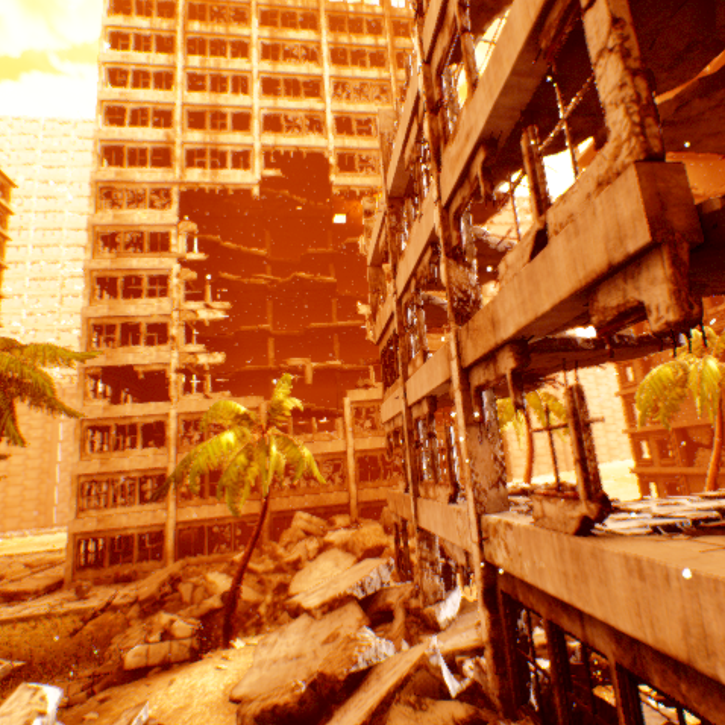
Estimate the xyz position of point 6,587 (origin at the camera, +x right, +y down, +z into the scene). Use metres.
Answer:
(-17.60, 11.19, 26.42)

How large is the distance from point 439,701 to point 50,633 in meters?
18.8

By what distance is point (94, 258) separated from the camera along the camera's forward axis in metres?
31.0

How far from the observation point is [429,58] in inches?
363

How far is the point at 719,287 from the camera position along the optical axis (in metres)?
5.53

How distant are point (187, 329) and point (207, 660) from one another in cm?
2424

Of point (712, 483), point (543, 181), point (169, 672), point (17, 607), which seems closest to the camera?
point (543, 181)

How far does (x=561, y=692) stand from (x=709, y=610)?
3.33m

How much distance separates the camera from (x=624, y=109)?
3.72m

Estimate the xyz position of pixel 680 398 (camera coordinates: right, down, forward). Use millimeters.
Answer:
(15636, 1733, 22573)

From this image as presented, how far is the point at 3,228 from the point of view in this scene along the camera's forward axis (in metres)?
50.7

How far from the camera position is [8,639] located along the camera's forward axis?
19.3 meters

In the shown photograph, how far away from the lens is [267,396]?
44.9 m

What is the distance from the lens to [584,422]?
15.7 ft

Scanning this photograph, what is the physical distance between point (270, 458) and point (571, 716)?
13183 mm

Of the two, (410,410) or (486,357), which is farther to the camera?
(410,410)

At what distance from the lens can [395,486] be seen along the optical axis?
2961 centimetres

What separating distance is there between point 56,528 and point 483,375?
7104 centimetres

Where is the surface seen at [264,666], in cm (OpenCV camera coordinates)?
(-231, 737, 1234)

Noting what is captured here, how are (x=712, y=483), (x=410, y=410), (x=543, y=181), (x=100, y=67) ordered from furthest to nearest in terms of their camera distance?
(x=100, y=67) → (x=712, y=483) → (x=410, y=410) → (x=543, y=181)

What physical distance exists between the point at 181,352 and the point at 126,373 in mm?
5643

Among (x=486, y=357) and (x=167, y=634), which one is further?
(x=167, y=634)

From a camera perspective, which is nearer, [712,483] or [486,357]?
[486,357]
